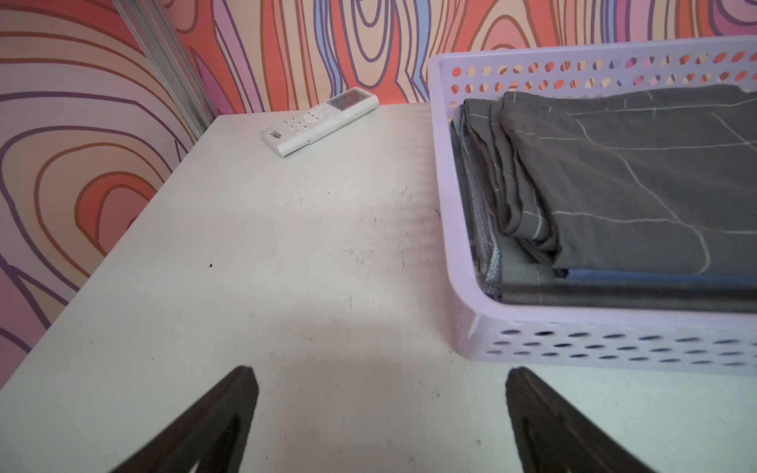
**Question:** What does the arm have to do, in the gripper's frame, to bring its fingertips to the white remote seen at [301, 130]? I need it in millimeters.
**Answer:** left by 94 mm, up by 47 mm, forward by 278 mm

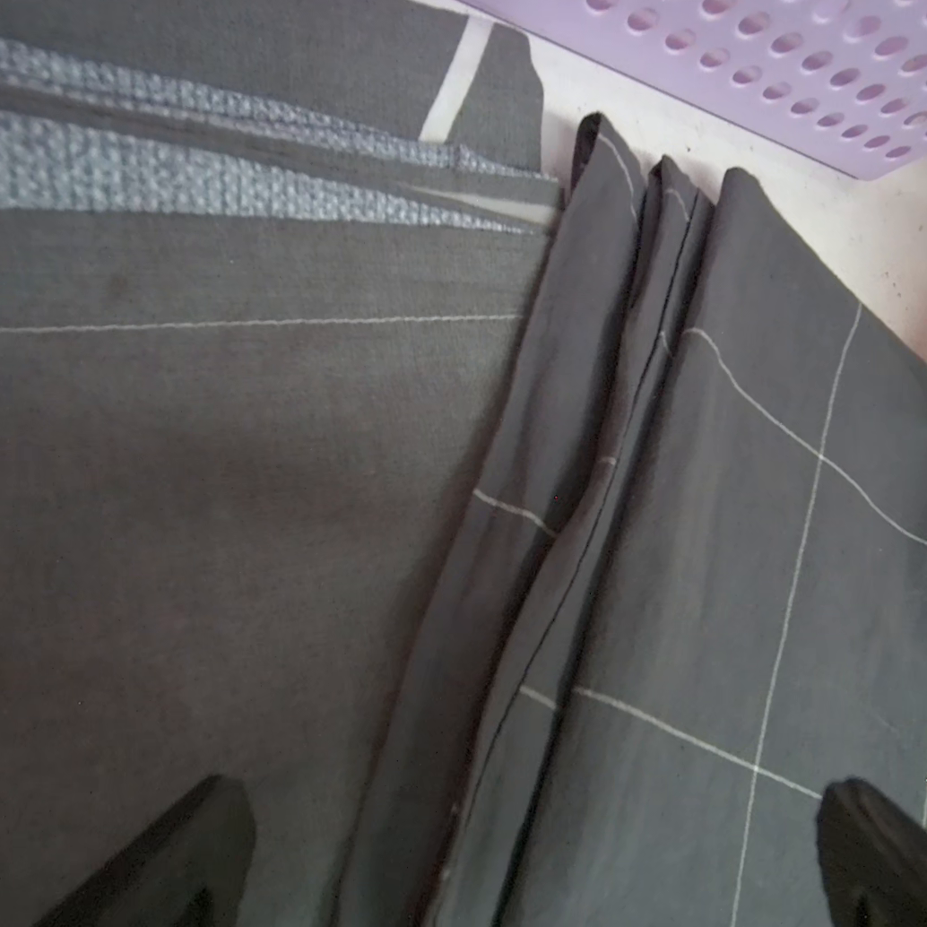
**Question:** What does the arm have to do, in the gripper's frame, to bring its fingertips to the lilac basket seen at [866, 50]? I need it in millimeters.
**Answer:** right by 104 mm, up by 114 mm, forward by 159 mm

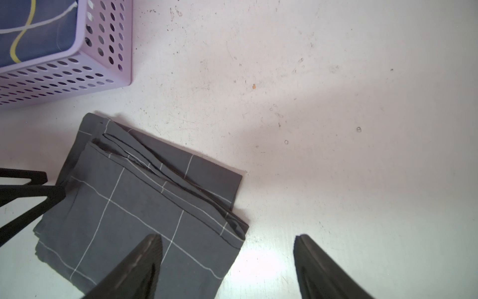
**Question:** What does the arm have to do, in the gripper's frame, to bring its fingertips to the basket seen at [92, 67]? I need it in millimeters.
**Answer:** left by 172 mm, up by 80 mm, forward by 158 mm

